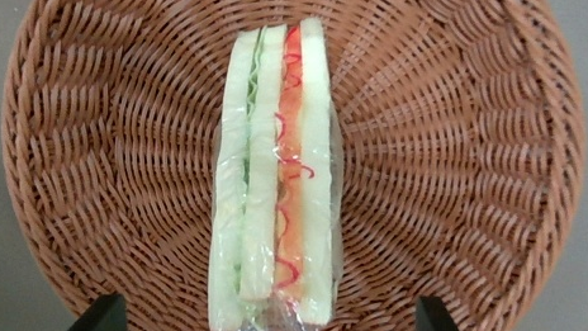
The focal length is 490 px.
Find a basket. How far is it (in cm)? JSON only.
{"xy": [447, 89], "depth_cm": 27.2}
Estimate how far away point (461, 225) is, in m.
0.293
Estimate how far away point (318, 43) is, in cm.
23.8
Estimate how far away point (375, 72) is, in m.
0.271
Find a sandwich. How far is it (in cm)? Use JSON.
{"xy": [273, 179], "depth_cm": 20.4}
